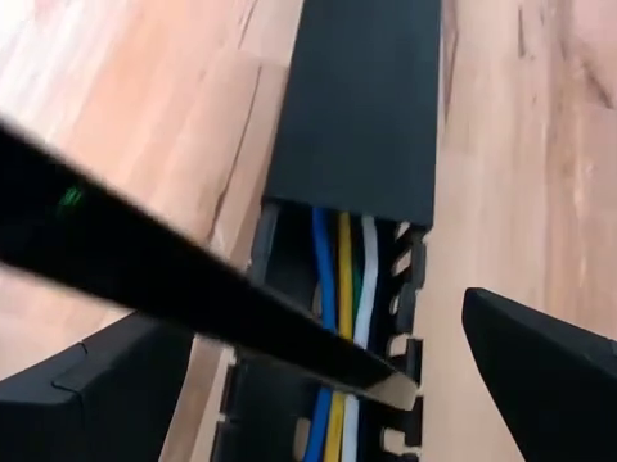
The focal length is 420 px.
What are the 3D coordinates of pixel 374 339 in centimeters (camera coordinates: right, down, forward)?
(2.4, 3.9, 15.0)

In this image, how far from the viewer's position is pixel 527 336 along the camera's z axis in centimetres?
8.2

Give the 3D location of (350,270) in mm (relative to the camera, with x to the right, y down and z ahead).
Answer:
(16, 15, 159)

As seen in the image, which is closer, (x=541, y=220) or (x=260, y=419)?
(x=260, y=419)

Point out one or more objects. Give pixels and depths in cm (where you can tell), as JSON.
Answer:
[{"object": "cables", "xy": [342, 271]}, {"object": "flat black strip", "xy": [139, 262]}, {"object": "flat cover", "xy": [363, 103], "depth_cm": 13.6}]

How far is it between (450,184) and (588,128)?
3.35 inches

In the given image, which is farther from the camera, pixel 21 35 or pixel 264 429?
pixel 21 35

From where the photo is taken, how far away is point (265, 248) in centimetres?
11.7

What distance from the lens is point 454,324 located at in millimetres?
165

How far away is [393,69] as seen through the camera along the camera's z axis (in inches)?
5.63

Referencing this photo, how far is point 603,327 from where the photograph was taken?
0.174 m

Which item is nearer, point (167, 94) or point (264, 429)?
point (264, 429)

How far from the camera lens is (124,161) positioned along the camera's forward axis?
0.170 meters

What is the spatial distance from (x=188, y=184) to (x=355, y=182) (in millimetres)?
79

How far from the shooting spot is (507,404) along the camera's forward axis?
0.292ft

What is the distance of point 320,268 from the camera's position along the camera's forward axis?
158 mm

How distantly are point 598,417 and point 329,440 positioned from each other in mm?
91

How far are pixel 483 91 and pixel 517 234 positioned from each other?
7.6 centimetres
